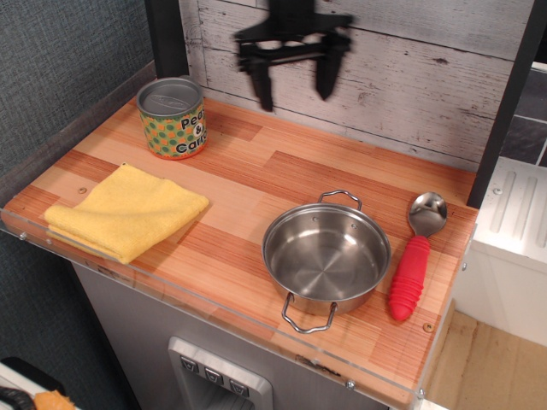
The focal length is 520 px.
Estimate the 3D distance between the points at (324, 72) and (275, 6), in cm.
7.1
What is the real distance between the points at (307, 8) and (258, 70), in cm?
6.0
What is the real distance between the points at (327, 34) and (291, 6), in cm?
5.2
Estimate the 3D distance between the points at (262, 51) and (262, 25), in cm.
2.0
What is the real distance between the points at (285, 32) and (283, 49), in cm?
2.5
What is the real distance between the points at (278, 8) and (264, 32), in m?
0.020
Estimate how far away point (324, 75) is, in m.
0.446
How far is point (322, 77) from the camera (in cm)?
45.1
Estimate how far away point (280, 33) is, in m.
0.407
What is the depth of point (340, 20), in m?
0.424
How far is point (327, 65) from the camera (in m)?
0.434
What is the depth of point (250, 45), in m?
0.416
